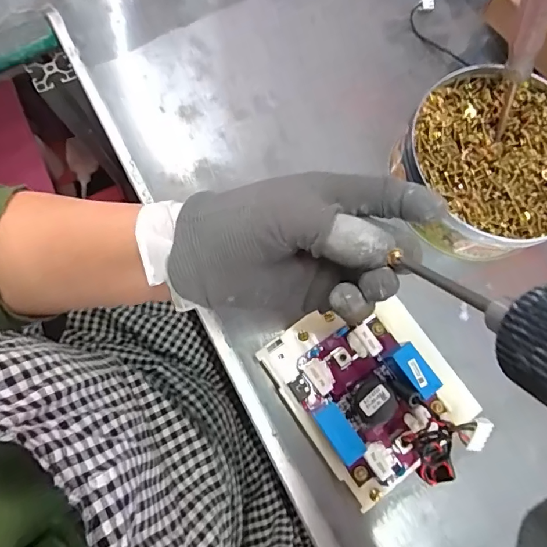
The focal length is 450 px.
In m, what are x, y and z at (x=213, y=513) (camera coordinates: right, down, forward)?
(-0.041, 0.167, 0.329)

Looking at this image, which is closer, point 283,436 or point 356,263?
point 356,263

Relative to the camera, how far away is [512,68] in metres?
0.31

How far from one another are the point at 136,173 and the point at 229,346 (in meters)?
0.17

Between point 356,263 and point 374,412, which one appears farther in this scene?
point 374,412

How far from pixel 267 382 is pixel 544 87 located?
1.077 ft

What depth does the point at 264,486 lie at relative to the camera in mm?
479

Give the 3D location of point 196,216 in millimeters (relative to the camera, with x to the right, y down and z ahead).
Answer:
(-41, -31, 239)

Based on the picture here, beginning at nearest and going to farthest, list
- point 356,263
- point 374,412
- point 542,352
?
point 542,352 → point 356,263 → point 374,412

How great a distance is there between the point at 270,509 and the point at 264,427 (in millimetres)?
170

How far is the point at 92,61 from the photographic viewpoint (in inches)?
15.87

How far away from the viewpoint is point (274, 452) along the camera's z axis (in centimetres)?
34.8

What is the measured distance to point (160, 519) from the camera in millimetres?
277

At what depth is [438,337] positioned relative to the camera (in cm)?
36.1

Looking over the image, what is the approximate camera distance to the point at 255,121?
1.318ft

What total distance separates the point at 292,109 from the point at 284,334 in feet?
0.69

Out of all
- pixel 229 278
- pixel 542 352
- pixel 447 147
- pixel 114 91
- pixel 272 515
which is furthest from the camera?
pixel 272 515

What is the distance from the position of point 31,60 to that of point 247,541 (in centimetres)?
51.0

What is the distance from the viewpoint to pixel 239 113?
39.9cm

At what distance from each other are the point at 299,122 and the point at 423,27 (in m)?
0.16

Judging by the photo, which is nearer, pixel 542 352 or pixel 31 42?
pixel 542 352

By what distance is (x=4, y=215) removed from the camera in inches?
11.78

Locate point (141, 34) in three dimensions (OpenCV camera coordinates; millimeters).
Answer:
(-122, -223, 407)
